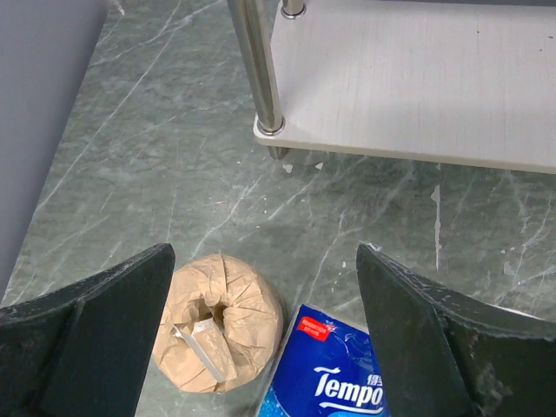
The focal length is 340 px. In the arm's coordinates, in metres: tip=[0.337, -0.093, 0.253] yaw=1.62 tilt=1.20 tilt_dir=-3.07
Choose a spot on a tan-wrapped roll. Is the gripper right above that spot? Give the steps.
Tan-wrapped roll: pixel (219, 287)
Going straight down, the gripper lands at: (295, 298)
Error right in the picture ≈ -0.055 m
Error up in the picture ≈ -0.001 m
Picture right, in the arm's axes = (cos(yaw), sin(yaw)) = (cos(1.62), sin(1.62)) = (-0.049, 0.999)
Picture up, in the arm's axes = (-sin(yaw), cos(yaw)) = (-0.999, -0.049)
Move = error right · picture right + error up · picture up = -0.055 · (-0.049, 0.999) + (-0.001) · (-0.999, -0.049) = (0.004, -0.055) m
New position = tip + move = (0.337, -0.093) + (0.004, -0.055) = (0.341, -0.148) m
Length of the move = √(0.004² + (-0.055)²) = 0.055 m
Lined up (within 0.02 m)? 0.055 ≥ 0.02, so no
